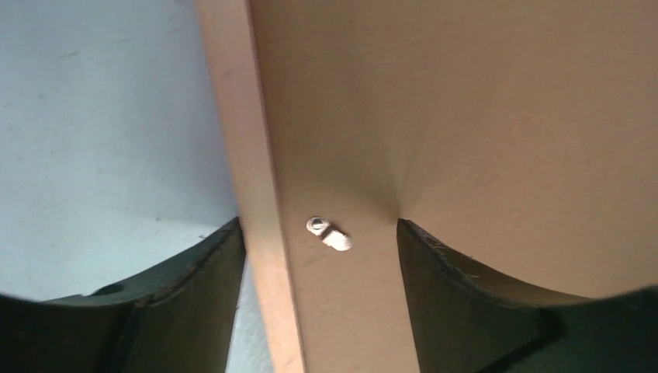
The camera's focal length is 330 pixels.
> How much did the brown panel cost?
I can't tell its price from the photo.
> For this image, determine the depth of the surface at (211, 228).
Estimated at 15.0 cm.
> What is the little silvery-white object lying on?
The flat brown panel
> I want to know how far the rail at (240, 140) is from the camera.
About 13.3 cm from the camera.
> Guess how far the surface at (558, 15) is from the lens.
13.2 cm or so.
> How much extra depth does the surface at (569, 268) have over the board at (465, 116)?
Looks like 5.0 cm.
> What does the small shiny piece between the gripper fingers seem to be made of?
Metal, by its look
